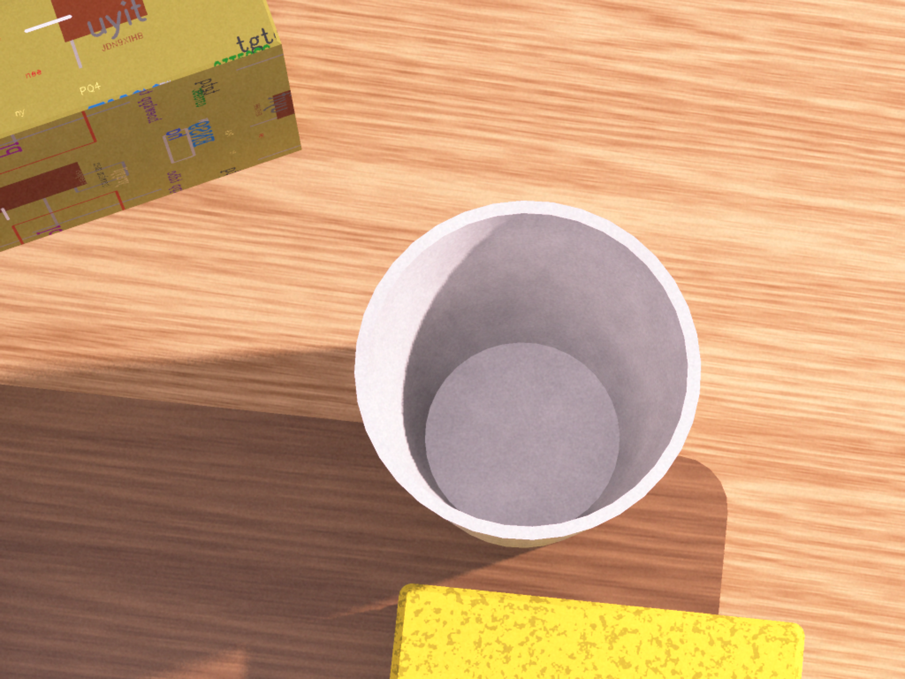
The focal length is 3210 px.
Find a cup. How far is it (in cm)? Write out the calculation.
Pixel: (528, 371)
Opposite edges: (404, 252), (651, 487)
Size in the image = √((651 − 404)² + (487 − 252)²) = 341 px
Real size ≈ 8.0 cm
Depth = focal length × real size / size in the image = 3210 × 8.0 / 341 = 75.3 cm
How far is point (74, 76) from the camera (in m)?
0.757
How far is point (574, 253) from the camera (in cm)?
77.0
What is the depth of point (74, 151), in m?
0.783
